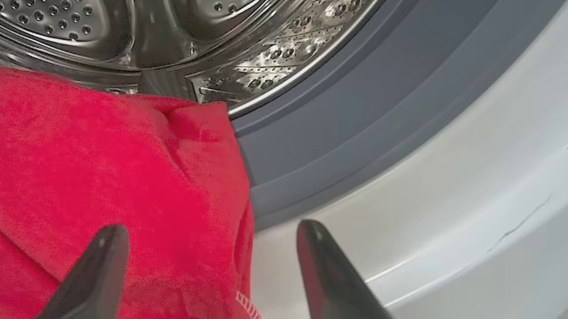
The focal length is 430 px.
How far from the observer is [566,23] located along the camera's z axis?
0.17 meters

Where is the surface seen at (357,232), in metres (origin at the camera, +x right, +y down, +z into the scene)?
(0.035, 0.035, 0.206)

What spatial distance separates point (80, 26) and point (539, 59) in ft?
1.41

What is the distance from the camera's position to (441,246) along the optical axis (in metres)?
0.22

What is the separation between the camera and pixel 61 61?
0.45 m

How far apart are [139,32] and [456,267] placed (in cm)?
40.2

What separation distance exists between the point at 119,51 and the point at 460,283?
16.21 inches

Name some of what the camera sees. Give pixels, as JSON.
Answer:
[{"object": "grey rubber ring", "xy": [358, 109]}]

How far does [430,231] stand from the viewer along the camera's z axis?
216 millimetres

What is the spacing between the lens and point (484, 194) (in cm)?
21.0

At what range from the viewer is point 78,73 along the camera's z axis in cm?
45.0

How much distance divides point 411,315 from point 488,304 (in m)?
0.04

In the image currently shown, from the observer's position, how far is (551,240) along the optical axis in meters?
0.21

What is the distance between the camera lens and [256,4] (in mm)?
492

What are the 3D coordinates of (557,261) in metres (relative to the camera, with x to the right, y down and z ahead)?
(0.137, 0.051, 0.223)
